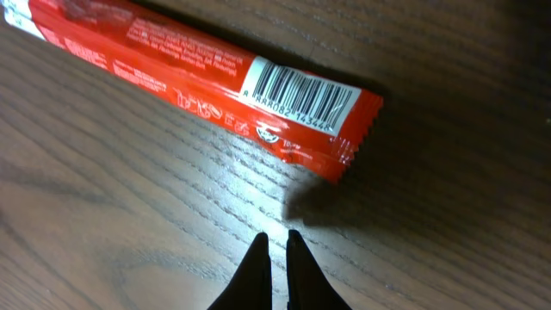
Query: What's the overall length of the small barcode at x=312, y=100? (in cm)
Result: Around 3.2 cm
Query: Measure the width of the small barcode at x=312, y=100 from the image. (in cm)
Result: Around 1.4 cm
